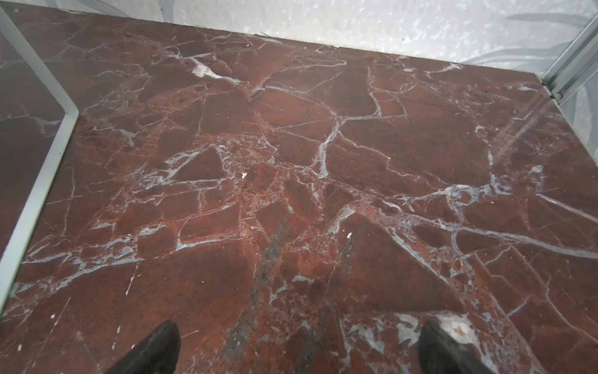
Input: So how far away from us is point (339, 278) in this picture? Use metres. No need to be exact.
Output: 0.17 metres
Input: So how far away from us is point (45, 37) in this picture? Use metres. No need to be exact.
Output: 0.32 metres
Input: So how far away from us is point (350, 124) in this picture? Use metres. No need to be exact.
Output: 0.26 metres
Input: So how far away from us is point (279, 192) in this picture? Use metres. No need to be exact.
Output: 0.21 metres
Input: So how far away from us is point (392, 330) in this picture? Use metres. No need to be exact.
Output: 0.15 metres
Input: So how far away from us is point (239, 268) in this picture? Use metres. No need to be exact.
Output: 0.17 metres
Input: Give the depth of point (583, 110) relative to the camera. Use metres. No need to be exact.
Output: 0.33 metres
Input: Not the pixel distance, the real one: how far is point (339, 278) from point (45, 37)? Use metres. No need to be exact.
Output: 0.47 metres
